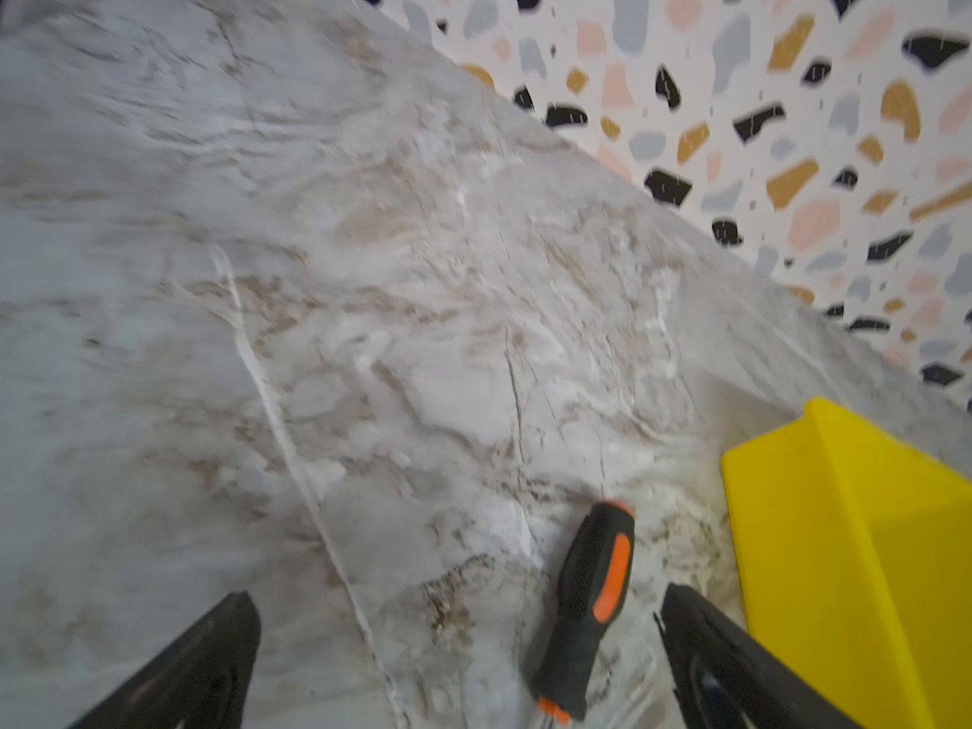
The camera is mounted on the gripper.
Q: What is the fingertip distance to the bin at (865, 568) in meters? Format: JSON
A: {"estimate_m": 0.228}
